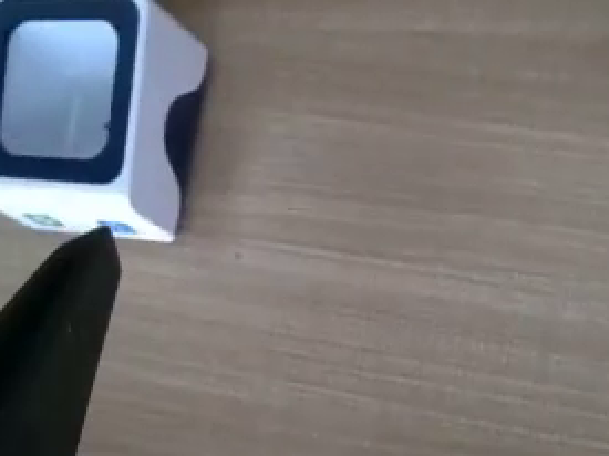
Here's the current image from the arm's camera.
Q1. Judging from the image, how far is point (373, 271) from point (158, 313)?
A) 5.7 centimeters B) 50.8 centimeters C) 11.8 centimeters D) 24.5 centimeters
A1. C) 11.8 centimeters

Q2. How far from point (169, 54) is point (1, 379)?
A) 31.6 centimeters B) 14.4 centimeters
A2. A) 31.6 centimeters

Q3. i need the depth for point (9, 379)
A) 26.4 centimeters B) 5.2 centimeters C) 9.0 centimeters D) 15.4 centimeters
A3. C) 9.0 centimeters

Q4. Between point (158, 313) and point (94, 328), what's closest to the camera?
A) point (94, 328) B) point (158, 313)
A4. A) point (94, 328)

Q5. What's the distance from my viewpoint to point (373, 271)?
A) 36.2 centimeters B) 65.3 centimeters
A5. A) 36.2 centimeters

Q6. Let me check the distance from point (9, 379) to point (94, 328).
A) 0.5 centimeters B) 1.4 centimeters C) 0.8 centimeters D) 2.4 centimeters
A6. D) 2.4 centimeters

